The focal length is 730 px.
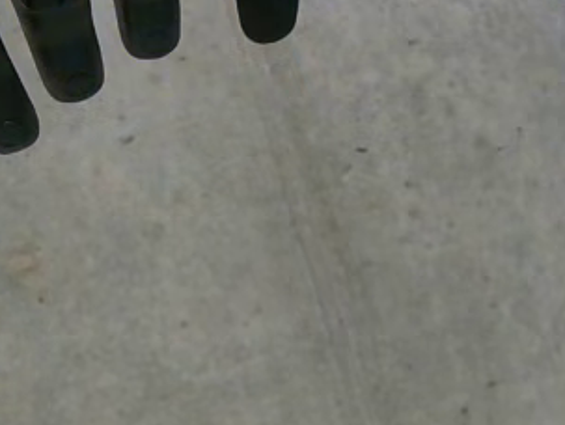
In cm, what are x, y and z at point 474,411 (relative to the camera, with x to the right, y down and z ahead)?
(19.0, 19.6, 70.2)

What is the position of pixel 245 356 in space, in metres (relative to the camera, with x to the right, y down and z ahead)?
(-0.034, 0.132, 0.657)

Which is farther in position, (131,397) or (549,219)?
(549,219)

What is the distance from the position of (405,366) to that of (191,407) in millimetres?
209

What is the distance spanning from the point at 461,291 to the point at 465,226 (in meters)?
0.065

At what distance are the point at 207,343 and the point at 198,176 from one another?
0.153 meters

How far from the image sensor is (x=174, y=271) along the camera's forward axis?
65.6 cm

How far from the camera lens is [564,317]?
0.744 metres

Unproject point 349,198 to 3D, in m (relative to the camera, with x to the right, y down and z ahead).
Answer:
(0.064, -0.012, 0.708)

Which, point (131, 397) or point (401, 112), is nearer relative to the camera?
point (131, 397)

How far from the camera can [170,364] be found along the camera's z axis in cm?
64.0

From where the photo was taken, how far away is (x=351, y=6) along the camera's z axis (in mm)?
743

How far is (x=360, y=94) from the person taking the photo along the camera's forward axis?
72.9 centimetres

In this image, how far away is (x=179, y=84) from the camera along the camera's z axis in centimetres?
68.7

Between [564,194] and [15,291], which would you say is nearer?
[15,291]

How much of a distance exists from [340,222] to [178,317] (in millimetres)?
178

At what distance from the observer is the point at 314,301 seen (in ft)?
2.238

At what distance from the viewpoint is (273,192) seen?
691 millimetres

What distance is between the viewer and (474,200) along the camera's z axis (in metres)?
0.741

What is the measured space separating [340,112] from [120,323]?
0.944 ft

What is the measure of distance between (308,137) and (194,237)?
0.146 meters
